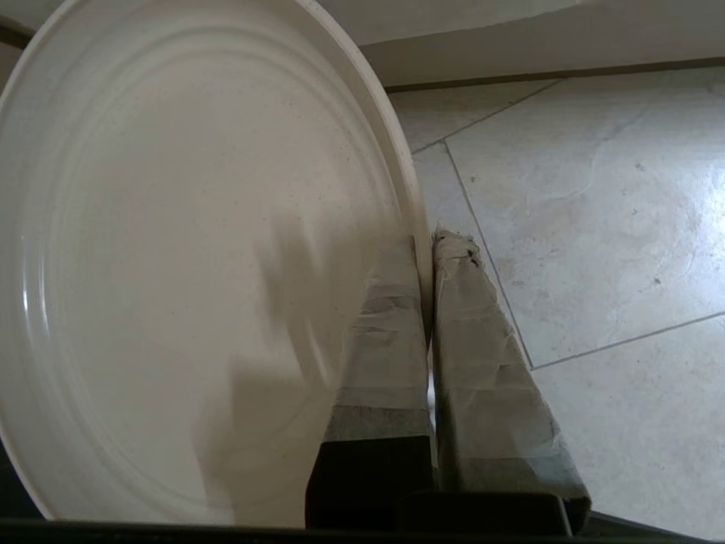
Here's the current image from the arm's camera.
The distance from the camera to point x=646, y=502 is 22.1 in.
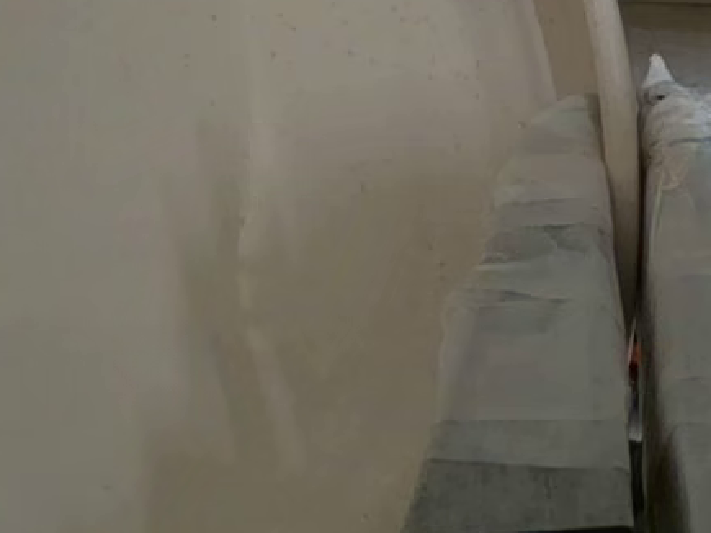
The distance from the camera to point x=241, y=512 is 7.6 in.
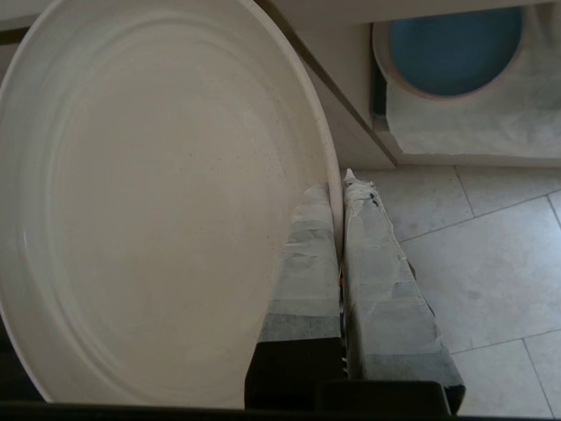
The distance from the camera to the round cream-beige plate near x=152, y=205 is 7.7 in.
